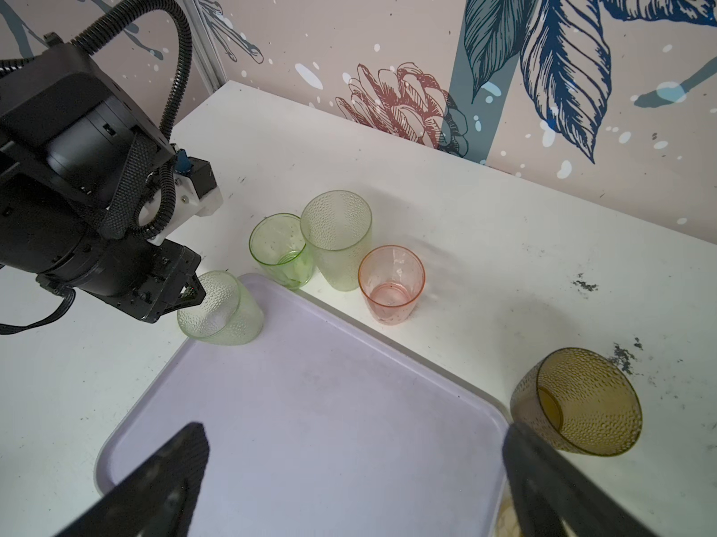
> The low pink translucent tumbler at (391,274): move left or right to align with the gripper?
left
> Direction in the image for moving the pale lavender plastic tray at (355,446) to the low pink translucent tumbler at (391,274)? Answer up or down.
up
